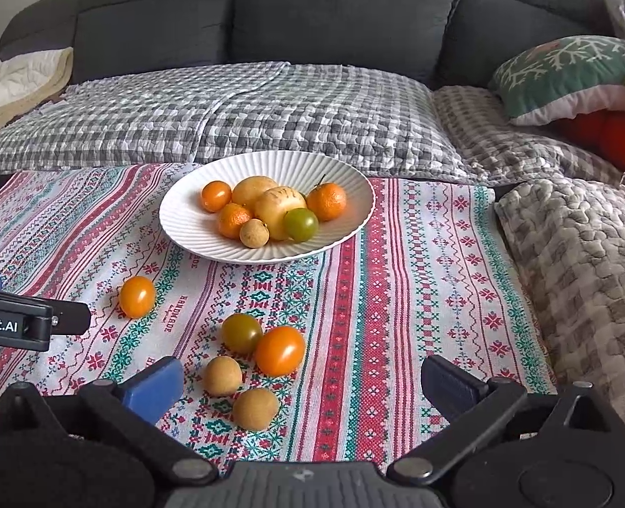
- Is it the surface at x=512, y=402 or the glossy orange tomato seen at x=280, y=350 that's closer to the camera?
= surface at x=512, y=402
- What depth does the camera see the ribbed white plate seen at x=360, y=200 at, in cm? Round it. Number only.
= 37
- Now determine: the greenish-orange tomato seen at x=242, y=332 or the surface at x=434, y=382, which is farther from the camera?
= greenish-orange tomato seen at x=242, y=332
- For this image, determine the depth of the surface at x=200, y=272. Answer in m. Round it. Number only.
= 0.33
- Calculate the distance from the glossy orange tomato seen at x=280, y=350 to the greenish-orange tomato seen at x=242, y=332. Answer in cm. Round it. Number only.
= 3
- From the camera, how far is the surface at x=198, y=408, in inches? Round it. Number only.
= 9
